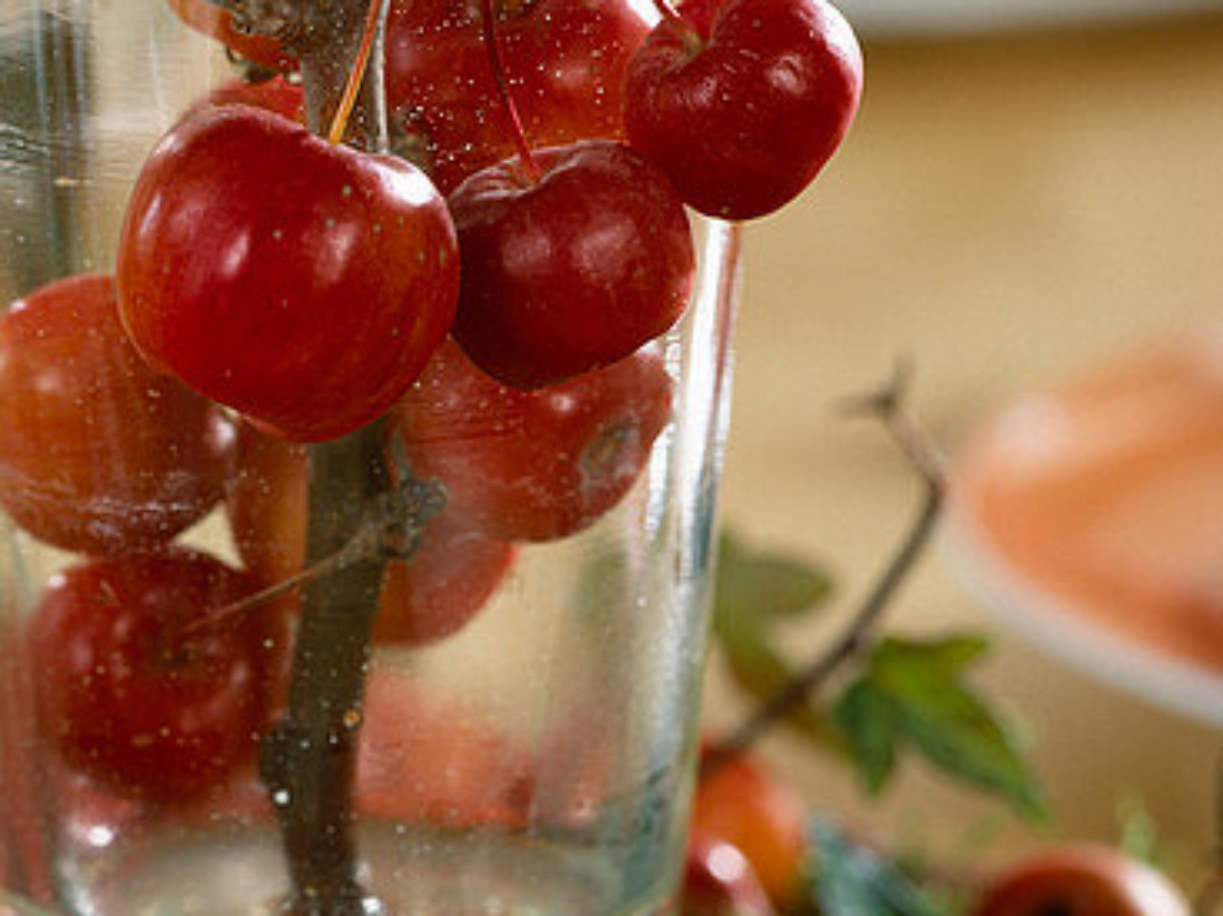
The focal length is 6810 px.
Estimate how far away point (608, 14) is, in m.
0.581
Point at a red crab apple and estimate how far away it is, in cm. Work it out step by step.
Pixel: (284, 271)
Endpoints: (138, 184), (431, 354)
Size in the image = sqrt((431 - 138)^2 + (354 - 184)^2) = 339 px
Actual size: about 2.8 cm
Depth = focal length * actual size / size in the image = 6810 * 2.8 / 339 = 56.2 cm
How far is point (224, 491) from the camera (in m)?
0.595
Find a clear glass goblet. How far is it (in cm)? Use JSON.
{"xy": [404, 724], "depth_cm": 60.2}
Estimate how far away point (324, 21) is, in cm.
57.7
